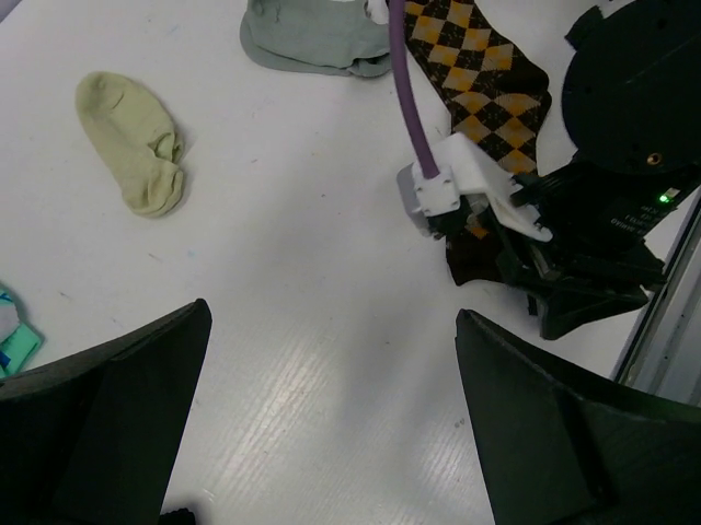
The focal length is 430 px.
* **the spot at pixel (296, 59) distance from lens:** 416 mm.
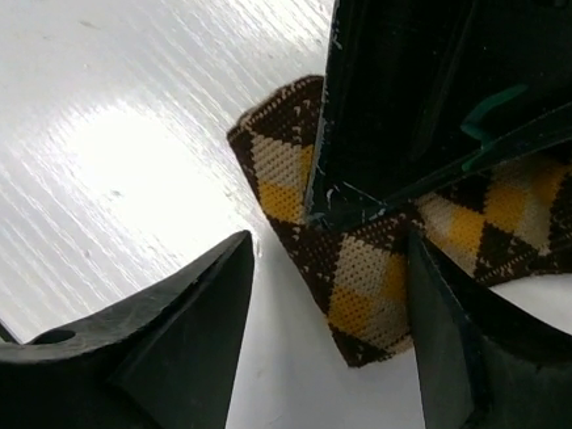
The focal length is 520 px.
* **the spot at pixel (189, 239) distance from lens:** 171 mm.
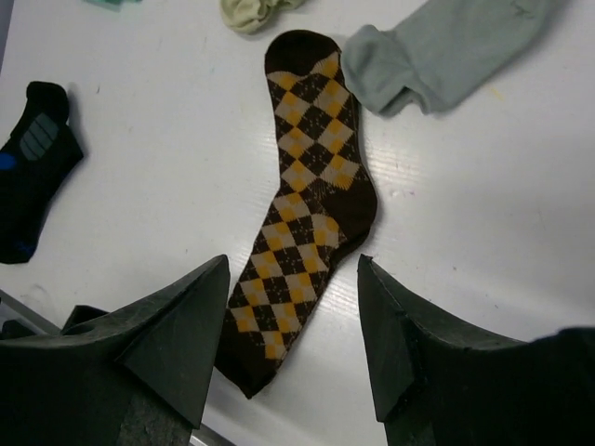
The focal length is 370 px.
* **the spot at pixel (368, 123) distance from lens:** 311 mm.
